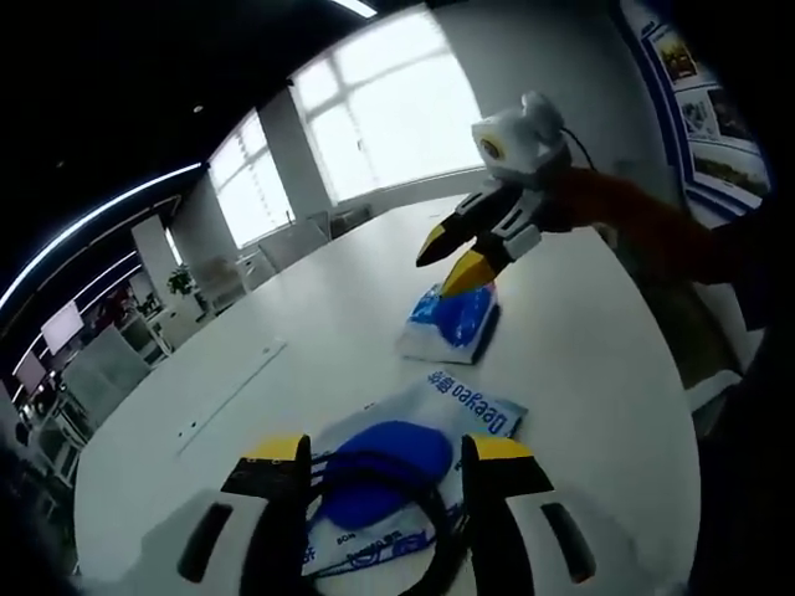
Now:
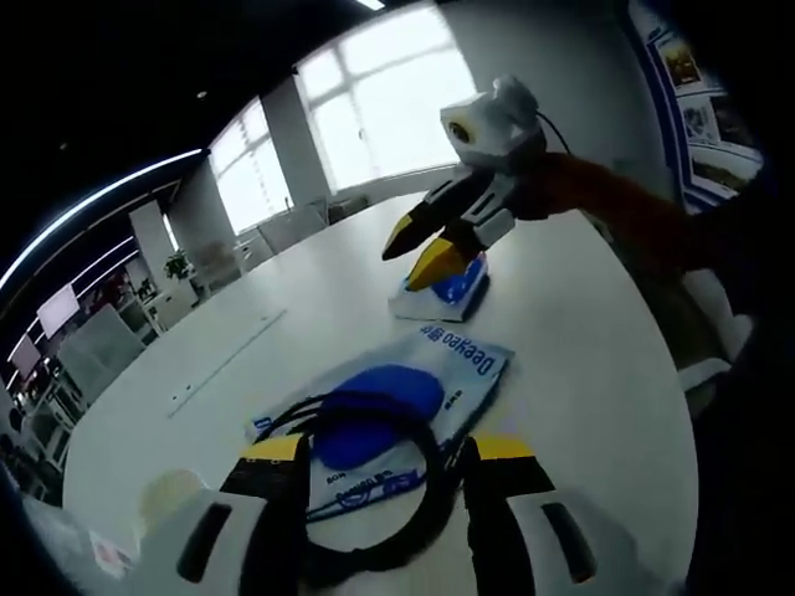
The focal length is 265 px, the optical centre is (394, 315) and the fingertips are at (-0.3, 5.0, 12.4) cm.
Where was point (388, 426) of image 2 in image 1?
[395, 488]
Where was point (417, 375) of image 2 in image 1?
[425, 433]
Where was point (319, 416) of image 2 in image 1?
[325, 479]
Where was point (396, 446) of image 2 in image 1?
[404, 508]
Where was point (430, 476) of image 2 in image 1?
[438, 539]
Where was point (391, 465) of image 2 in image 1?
[401, 525]
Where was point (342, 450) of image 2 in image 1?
[350, 510]
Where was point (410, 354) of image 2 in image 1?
[417, 407]
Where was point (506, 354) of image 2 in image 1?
[518, 412]
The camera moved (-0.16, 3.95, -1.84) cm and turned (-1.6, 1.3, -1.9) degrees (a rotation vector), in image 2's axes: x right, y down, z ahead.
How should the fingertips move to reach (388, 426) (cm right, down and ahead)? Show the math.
In image 1: (395, 488)
Lens distortion: too large to triangulate
Estimated depth ≈ 18.3 cm
Right of the camera ≈ -0.5 cm
Down from the camera ≈ 8.2 cm
From the fingertips = (right, down, depth) − fingertips = (-0.5, 8.2, 18.3) − (-0.3, 5.0, 12.4) = (-0.2, 3.2, 5.9) cm
Between the fingers? no
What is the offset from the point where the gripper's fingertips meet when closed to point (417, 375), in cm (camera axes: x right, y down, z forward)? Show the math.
In image 1: (425, 433)
Lens distortion: too large to triangulate
Estimated depth ≈ 22.0 cm
Right of the camera = (x − centre x) × depth / focal length = (417 − 394) × 22.0 / 265 = 1.9 cm
Down from the camera = (y − centre y) × depth / focal length = (375 − 315) × 22.0 / 265 = 5.0 cm
From the fingertips = (right, down, depth) − fingertips = (1.9, 5.0, 22.0) − (-0.3, 5.0, 12.4) = (2.2, 0.0, 9.6) cm
Between the fingers? no
